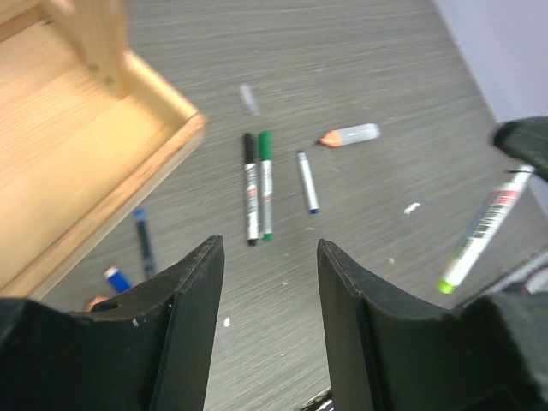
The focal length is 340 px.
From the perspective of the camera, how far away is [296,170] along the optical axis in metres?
0.441

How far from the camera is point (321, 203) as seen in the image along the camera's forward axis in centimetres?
44.1

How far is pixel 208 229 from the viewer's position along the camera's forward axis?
380mm

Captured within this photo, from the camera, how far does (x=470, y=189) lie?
54.7cm

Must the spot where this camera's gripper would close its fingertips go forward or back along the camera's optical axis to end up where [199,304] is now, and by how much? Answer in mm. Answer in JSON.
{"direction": "back", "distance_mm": 50}

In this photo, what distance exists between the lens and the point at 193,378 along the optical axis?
94mm

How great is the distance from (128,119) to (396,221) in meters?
0.371

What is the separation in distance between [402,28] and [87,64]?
1.710 ft

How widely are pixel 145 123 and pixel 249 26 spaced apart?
0.725ft

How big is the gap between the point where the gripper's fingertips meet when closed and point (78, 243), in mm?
215

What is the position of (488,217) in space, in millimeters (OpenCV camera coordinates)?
(113, 5, 176)

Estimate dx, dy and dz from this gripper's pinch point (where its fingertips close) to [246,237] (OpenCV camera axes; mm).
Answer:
(-30, 19, 243)

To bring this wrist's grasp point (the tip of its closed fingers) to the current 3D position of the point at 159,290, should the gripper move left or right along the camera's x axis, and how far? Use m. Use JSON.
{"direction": "left", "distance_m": 0.027}

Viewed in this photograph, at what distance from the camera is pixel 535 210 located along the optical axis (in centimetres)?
59.2

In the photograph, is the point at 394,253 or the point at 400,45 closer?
the point at 394,253

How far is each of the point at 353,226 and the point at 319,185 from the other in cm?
7.1

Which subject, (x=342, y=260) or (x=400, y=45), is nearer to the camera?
(x=342, y=260)

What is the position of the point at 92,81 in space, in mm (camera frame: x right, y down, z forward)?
(-203, -140, 372)

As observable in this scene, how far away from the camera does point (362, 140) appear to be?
0.492m

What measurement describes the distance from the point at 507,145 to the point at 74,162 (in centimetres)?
36.8

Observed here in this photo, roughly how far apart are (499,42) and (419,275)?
47.9cm

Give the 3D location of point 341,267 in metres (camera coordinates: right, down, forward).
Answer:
(0.021, 0.019, 0.106)

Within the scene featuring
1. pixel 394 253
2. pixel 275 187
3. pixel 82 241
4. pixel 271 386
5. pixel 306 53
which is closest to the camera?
pixel 82 241

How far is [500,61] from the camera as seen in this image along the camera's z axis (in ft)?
2.044

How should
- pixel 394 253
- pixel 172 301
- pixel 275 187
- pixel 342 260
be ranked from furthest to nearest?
pixel 394 253
pixel 275 187
pixel 342 260
pixel 172 301

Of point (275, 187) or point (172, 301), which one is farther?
point (275, 187)

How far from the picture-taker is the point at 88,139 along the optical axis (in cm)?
35.5
